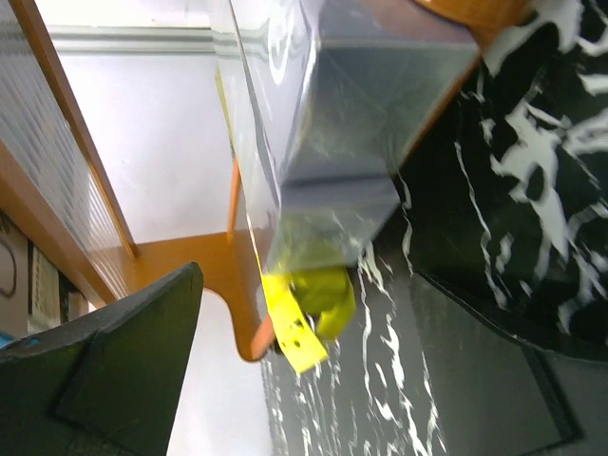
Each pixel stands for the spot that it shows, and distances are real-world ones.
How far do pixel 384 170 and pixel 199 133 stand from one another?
0.544 meters

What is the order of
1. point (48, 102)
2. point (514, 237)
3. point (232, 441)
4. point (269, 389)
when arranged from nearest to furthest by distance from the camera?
1. point (514, 237)
2. point (48, 102)
3. point (269, 389)
4. point (232, 441)

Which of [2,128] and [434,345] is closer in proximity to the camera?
[434,345]

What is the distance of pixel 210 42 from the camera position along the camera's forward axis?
22.50 inches

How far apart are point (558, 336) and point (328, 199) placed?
64mm

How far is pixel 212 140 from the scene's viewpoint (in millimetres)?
604

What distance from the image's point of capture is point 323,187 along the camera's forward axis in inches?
4.19

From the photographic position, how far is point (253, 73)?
115 millimetres

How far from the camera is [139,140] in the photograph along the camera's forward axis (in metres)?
0.568

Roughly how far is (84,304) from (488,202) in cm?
25.7

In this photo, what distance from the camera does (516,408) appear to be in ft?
0.242

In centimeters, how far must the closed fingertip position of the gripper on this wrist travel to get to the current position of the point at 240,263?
39.5

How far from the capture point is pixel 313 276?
14.3 centimetres

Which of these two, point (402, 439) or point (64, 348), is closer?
point (64, 348)

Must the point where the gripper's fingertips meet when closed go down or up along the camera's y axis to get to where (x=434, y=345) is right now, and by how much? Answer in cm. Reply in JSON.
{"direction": "down", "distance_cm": 1.8}

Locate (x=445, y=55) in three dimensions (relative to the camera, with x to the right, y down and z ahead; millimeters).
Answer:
(29, -37, 77)

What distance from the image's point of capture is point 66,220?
23.4cm

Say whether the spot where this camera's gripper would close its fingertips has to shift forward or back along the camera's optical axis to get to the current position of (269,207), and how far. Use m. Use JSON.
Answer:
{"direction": "back", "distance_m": 0.033}

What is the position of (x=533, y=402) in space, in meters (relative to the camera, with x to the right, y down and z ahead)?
(0.042, 0.031, 0.068)

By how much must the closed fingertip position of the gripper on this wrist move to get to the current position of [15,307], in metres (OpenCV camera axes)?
(-0.125, 0.013, 0.010)

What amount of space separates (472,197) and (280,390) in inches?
16.35

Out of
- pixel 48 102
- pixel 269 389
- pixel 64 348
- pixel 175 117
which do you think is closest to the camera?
pixel 64 348

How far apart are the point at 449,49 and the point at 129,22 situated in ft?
1.866

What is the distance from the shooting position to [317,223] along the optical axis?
11.3 cm

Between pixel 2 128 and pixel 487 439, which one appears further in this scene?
pixel 2 128

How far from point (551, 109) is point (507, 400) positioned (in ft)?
0.226

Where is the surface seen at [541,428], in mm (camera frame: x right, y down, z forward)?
(42, 35, 66)
